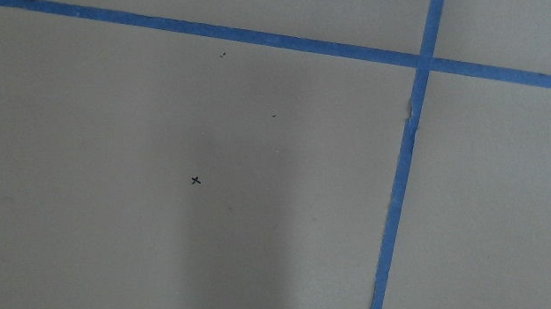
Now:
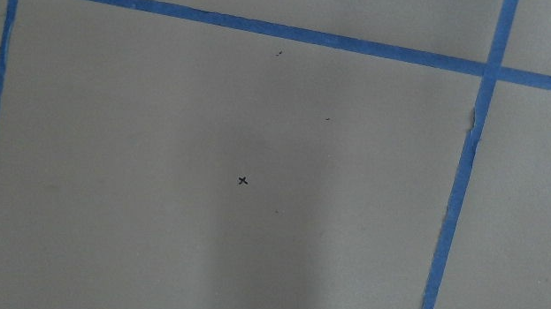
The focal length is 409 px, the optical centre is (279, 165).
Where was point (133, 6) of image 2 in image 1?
[77, 14]
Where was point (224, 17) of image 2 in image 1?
[167, 21]
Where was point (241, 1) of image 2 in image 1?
[183, 5]
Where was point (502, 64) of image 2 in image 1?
[434, 55]
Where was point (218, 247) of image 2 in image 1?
[175, 247]
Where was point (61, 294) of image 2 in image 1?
[22, 304]
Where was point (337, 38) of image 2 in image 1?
[278, 37]
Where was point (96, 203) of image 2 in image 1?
[52, 211]
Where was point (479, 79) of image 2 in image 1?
[414, 70]
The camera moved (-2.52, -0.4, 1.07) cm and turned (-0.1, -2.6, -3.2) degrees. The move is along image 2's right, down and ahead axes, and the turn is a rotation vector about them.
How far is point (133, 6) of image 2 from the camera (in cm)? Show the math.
Match in image 1: (77, 14)
Lens distortion: small
Without the rotation = (77, 14) rotated by (0.1, 2.6, 3.2) degrees = (108, 6)
Parallax in x = 108 - 133 = -25 px
Pixels from centre = 108 - 279 = -171 px
Depth = (focal length * move right - pixels from centre * move ahead) / parallax = (409 * (-2.52) - (-171) * 1.07) / (-25) = (-1030.68 - (-182.97)) / (-25) = -847.71 / (-25) = 33.9 cm
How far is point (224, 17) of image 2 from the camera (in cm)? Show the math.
Match in image 1: (167, 21)
Lens distortion: small
Without the rotation = (167, 21) rotated by (0.1, 2.6, 3.2) degrees = (195, 16)
Parallax in x = 195 - 224 = -29 px
Pixels from centre = 195 - 279 = -84 px
Depth = (focal length * move right - pixels from centre * move ahead) / parallax = (409 * (-2.52) - (-84) * 1.07) / (-29) = (-1030.68 - (-89.88)) / (-29) = -940.8 / (-29) = 32.4 cm
